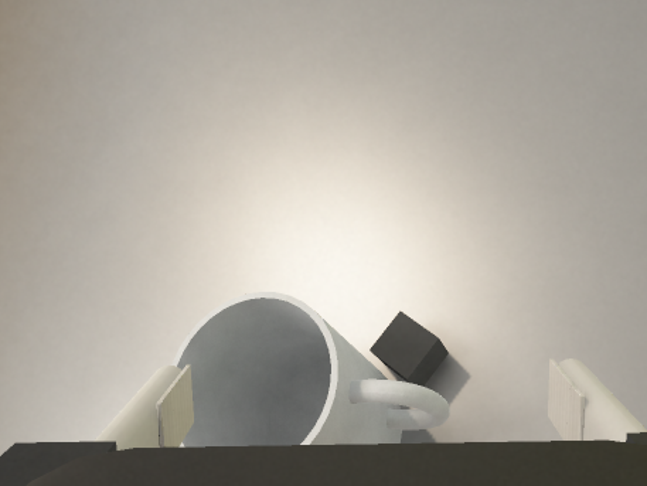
Q: Using depth, how far is the block at 409,350 from the spot at pixel 385,19 (mm)? Roughly is fine. Just the number.
A: 277
Q: Determine the distance from the mug at 288,379 to the spot at pixel 364,176. I need it in mm. Roughly is fine. Just the number.
A: 145
Q: Need depth of the mug at 288,379 from the camera. I need it in mm. Roughly is fine. Just the number.
A: 381
